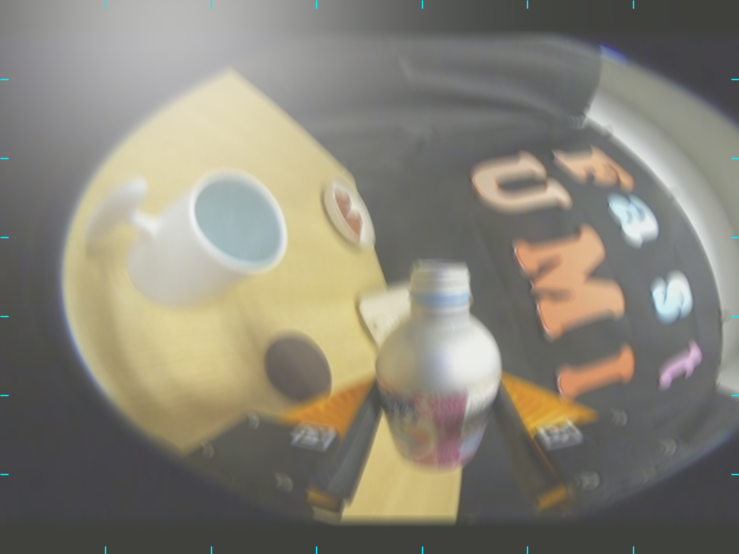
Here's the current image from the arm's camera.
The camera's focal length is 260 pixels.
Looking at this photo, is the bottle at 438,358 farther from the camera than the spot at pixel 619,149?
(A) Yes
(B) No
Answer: (B)
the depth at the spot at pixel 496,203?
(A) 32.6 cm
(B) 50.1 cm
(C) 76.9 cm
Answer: (C)
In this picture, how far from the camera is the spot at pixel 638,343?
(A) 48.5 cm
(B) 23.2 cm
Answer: (A)
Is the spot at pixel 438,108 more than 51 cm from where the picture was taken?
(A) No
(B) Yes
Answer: (B)
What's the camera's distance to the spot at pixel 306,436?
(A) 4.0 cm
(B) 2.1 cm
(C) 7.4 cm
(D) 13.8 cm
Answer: (C)
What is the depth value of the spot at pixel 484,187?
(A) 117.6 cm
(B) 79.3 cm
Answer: (B)
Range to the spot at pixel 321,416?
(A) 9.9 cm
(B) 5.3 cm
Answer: (A)
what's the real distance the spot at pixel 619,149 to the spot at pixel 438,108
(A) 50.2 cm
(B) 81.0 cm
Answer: (B)
